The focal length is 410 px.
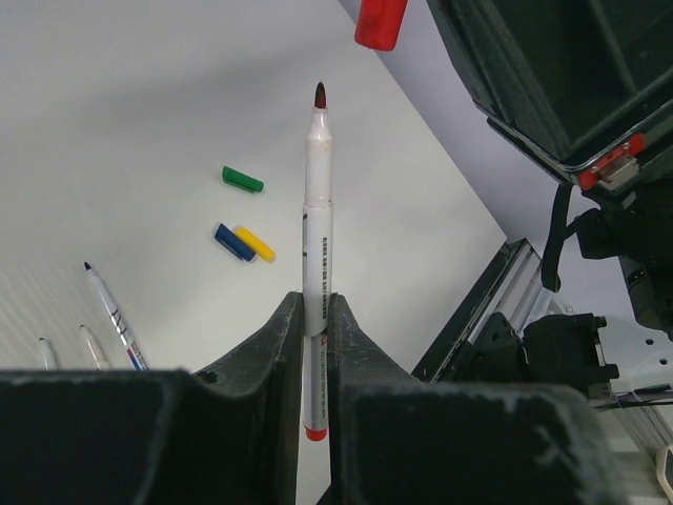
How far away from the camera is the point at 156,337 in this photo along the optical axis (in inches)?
12.17

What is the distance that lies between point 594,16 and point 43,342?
32.6 centimetres

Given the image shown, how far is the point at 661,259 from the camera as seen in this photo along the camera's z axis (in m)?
0.202

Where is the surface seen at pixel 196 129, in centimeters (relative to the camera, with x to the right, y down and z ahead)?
(-13.6, -12.2, 40.0)

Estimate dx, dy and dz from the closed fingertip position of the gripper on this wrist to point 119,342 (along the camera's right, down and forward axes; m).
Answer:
(-0.156, 0.044, 0.144)

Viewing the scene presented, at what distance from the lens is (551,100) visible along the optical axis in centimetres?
10.9

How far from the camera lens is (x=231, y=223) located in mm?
384

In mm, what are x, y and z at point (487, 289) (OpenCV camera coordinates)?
(214, 49, 580)

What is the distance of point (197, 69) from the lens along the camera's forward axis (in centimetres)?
42.8

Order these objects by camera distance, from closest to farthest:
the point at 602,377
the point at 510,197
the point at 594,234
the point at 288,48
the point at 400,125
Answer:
the point at 594,234 < the point at 602,377 < the point at 288,48 < the point at 400,125 < the point at 510,197

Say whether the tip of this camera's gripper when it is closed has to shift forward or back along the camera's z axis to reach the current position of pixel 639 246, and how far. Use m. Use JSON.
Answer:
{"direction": "forward", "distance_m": 0.052}

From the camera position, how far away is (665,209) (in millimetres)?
177

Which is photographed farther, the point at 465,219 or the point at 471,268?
the point at 465,219

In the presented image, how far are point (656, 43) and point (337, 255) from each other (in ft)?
1.154

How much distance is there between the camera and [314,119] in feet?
0.394

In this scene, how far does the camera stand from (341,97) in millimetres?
552

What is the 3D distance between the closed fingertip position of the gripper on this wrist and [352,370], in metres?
0.065

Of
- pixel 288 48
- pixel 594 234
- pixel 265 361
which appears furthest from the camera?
pixel 288 48

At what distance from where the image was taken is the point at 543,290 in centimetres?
66.3

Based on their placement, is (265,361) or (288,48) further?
(288,48)

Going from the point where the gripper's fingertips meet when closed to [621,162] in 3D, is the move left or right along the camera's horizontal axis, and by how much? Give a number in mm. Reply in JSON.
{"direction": "right", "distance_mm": 81}

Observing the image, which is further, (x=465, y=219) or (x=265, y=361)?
(x=465, y=219)

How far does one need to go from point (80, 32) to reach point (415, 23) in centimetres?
46.2

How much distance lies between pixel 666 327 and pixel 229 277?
1.008 feet

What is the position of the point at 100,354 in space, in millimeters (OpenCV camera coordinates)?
(-162, 68, 282)

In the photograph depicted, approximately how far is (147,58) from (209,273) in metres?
0.226

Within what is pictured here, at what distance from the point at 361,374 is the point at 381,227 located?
42.5cm
